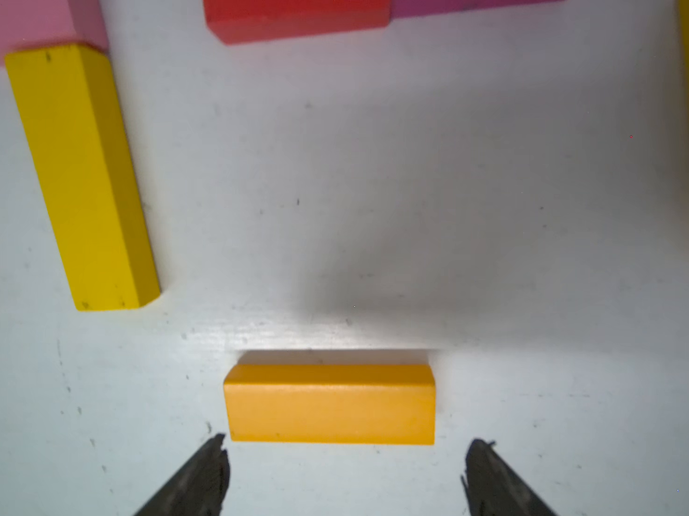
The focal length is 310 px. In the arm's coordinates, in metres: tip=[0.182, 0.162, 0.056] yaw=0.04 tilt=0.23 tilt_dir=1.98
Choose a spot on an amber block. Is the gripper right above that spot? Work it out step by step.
Amber block: at (330, 403)
Spot straight below the gripper: (343, 390)
Gap right in the picture ≈ -0.005 m
Gap up in the picture ≈ -0.007 m
Picture right, in the arm's axes = (cos(yaw), sin(yaw)) = (cos(0.04), sin(0.04)) = (0.999, 0.040)
Picture up, in the arm's axes = (-sin(yaw), cos(yaw)) = (-0.040, 0.999)
Move = gap right × picture right + gap up × picture up = -0.005 × (0.999, 0.040) + (-0.007) × (-0.040, 0.999) = (-0.005, -0.007) m
New position = tip + move = (0.182, 0.162) + (-0.005, -0.007) = (0.177, 0.155) m
Length of the move = √((-0.005)² + (-0.007)²) = 0.009 m
Lined up (within 0.02 m)? 0.009 < 0.02, so yes
